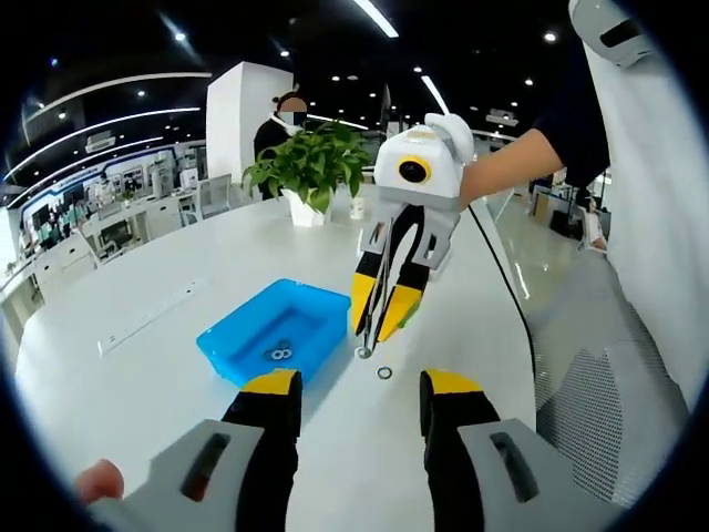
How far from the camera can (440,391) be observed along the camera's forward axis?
85 mm

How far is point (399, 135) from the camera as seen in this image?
0.166 m

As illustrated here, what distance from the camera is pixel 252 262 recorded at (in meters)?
0.507

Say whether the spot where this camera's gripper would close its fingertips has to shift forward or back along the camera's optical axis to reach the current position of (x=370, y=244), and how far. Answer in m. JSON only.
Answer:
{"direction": "forward", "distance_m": 0.092}

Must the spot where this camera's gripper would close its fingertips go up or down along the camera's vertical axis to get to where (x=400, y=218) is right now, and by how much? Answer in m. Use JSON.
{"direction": "up", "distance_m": 0.105}

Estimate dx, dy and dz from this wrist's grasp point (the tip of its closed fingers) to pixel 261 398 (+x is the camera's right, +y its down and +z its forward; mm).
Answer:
(-41, -8, -42)

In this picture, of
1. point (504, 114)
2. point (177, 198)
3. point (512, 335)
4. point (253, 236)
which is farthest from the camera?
point (504, 114)

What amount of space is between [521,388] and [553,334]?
11.1cm

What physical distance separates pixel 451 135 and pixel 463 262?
0.403m

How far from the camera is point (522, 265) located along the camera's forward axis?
2318 millimetres

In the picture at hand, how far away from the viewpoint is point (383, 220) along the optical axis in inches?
8.48

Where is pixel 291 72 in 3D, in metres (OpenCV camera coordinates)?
(-1.091, -3.180, 2.714)

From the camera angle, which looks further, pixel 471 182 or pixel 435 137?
pixel 471 182

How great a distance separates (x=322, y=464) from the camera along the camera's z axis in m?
0.148

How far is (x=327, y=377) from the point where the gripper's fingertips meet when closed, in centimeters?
14.8

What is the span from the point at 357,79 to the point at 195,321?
4.632m

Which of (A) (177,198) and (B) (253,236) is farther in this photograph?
(A) (177,198)

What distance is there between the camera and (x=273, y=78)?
245.7 cm

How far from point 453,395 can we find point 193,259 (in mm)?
658

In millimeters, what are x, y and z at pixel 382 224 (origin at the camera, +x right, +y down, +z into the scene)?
(22, -40, 214)

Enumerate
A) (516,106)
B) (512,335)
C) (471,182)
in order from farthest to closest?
(516,106)
(512,335)
(471,182)

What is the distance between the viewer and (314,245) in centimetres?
60.0

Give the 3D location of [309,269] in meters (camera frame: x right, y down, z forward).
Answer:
(-0.102, 0.005, 0.477)

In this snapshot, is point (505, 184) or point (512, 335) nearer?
point (505, 184)

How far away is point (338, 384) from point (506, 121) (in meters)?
6.408

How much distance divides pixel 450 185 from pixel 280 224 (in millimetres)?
710

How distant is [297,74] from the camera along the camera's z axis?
2.904 meters
